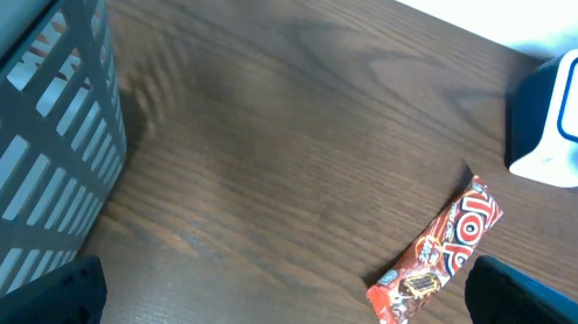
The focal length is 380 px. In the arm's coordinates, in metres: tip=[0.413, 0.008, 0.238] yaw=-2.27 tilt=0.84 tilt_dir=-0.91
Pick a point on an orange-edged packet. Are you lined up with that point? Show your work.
Orange-edged packet: at (434, 258)
Spot straight below the gripper: (216, 282)
Offset right in the picture: about 0.194 m
Offset up in the picture: about 0.022 m
Picture right, in the arm's axes = (cos(yaw), sin(yaw)) = (cos(-2.27), sin(-2.27)) = (-0.644, -0.765)
Picture up, in the arm's axes = (-sin(yaw), cos(yaw)) = (0.765, -0.644)
Move = offset right * picture right + offset up * picture up = 0.194 * (-0.644, -0.765) + 0.022 * (0.765, -0.644) = (-0.108, -0.163) m
Target = tip + move = (0.413, 0.008) + (-0.108, -0.163) = (0.305, -0.155) m
Distance to move = sqrt((-0.108)^2 + (-0.163)^2) = 0.196 m
Lined up (within 0.02 m)? 0.196 >= 0.02, so no
